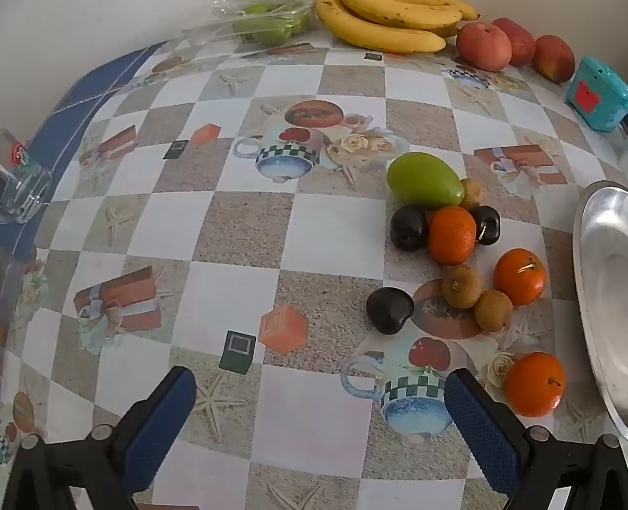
Operator: Of the two, the spot at 156,225 and the spot at 293,333, which is closest to the camera?
Robot: The spot at 293,333
Operator: From where this photo was taken, how far away is the spot at 426,363? Answer in inches.
Robot: About 6.3 inches
Operator: The spot at 440,154 is less than 5 inches from camera, true?
Robot: No
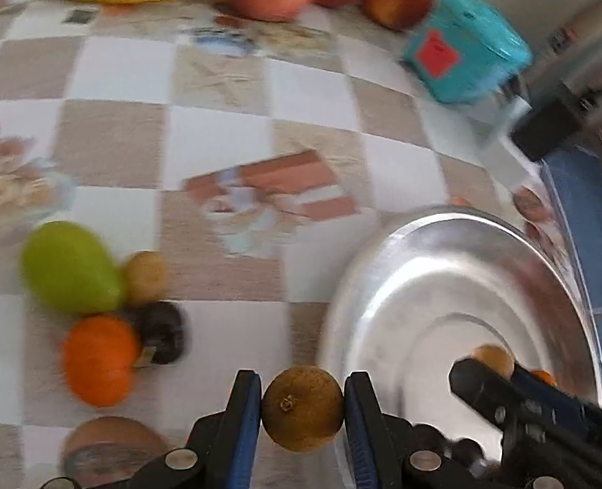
Operator: Of the two, the spot at 442,383 and the spot at 205,45, which is closest to the camera?
Robot: The spot at 442,383
Operator: From where this photo was taken, how far away is the spot at 341,62? Answer in inches.
Robot: About 12.3 inches
Operator: The spot at 27,189 is less than 15 inches from camera, true?
Robot: Yes
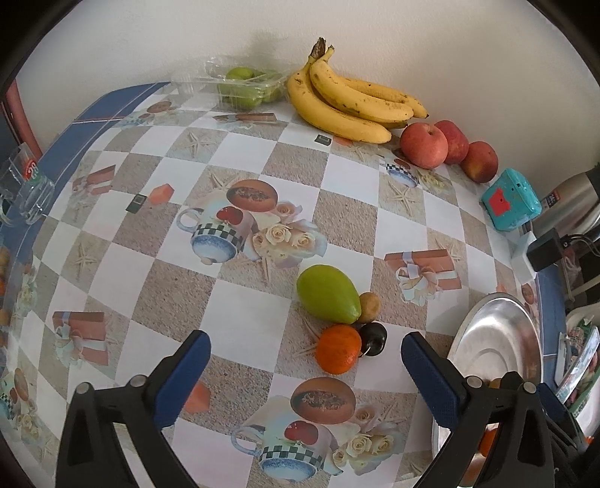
Operator: Of the two, the spot at 393,408 and the spot at 410,220, which is closest to the camera?
Robot: The spot at 393,408
Operator: From where this photo was taken, how far away is the spot at 260,305? Answer in inches.
Robot: About 7.2 inches
Operator: The spot at 153,268 is less than 5 inches from camera, true?
Robot: No
